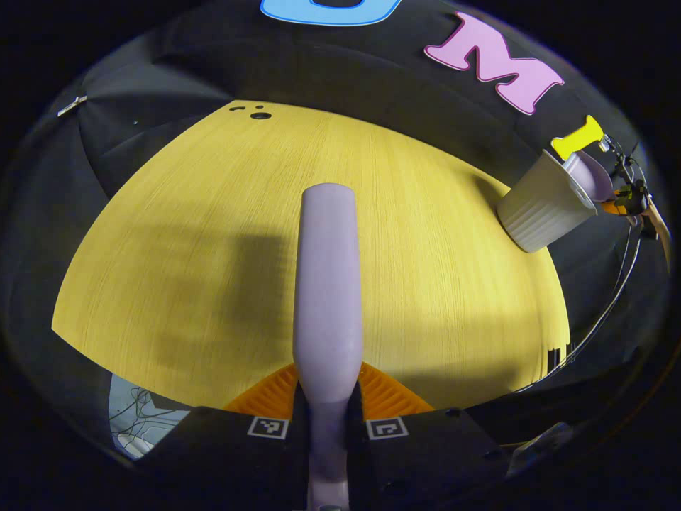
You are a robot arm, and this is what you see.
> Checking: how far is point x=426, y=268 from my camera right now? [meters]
About 0.290 meters.
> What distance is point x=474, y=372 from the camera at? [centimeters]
Somewhere near 22.2 centimeters.
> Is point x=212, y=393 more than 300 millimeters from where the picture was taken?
no
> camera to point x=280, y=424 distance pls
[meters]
About 0.061 meters from the camera.
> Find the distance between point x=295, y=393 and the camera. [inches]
The camera is 3.6 inches from point x=295, y=393.
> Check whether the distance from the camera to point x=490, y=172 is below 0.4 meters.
no
